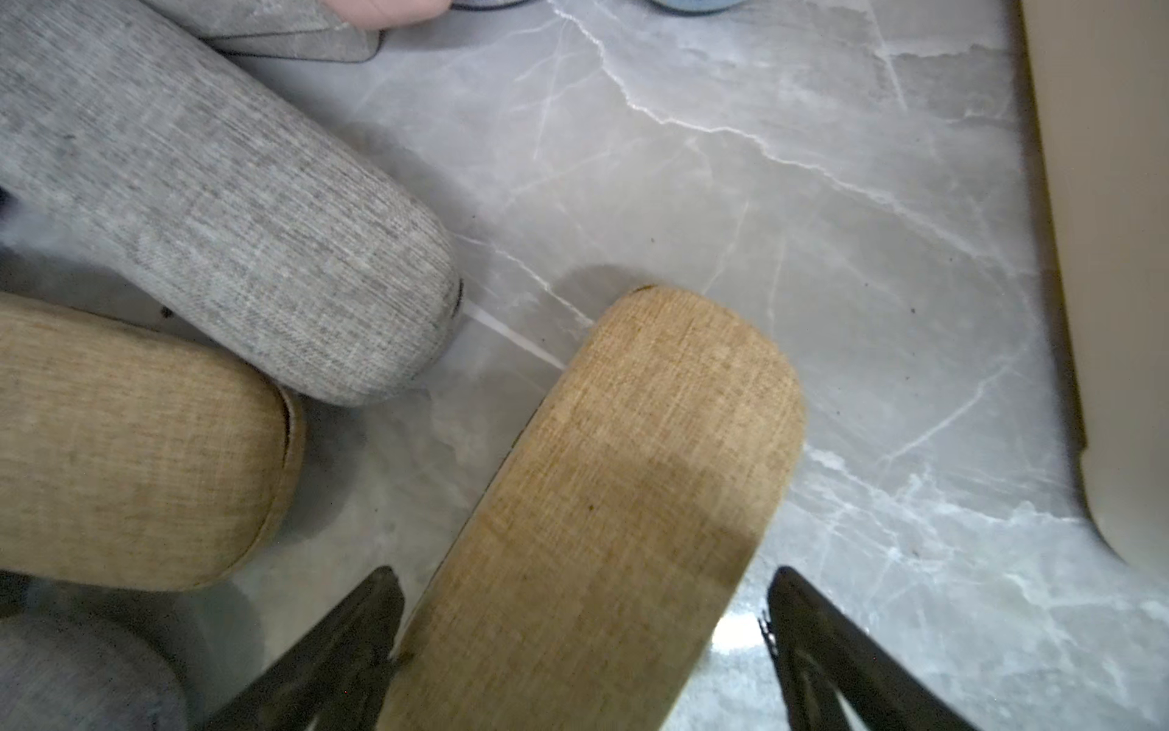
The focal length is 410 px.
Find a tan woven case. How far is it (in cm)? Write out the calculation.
Location: (601, 507)
Edges: (490, 484), (721, 617)
Size in pixels = √((721 − 490)² + (617 − 484)²) = 267 px
Physical size ≈ 5.8 cm
Distance from the camera = focal length × physical size / size in pixels = 410 × 5.8 / 267 = 8.9 cm
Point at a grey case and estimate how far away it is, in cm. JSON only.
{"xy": [220, 220], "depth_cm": 10.0}
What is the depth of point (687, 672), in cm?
8.8
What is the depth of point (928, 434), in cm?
13.4
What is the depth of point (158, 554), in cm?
9.8
